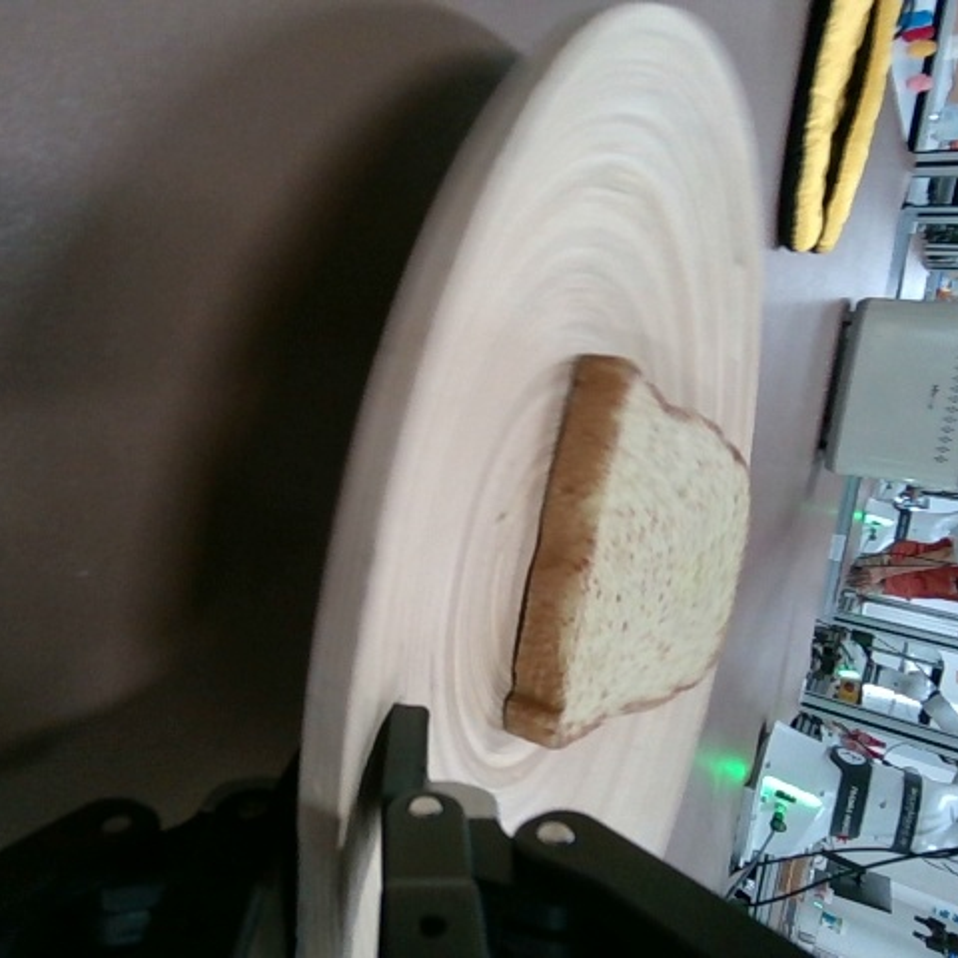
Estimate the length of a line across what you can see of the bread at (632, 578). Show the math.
True size ≈ 10.6 cm
Edges: (605, 716), (667, 403)
Size in the image = √((667 - 605)² + (716 - 403)²) = 319 px
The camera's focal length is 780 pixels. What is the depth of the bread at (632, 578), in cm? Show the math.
Distance from the camera = focal length · true size / size in the image = 780 · 10.6 / 319 = 25.9 cm
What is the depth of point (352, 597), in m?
0.114
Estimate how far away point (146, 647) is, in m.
0.136
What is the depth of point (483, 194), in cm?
13.1
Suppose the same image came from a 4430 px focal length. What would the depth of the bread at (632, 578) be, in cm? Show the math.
Distance from the camera = focal length · true size / size in the image = 4430 · 10.6 / 319 = 147.2 cm
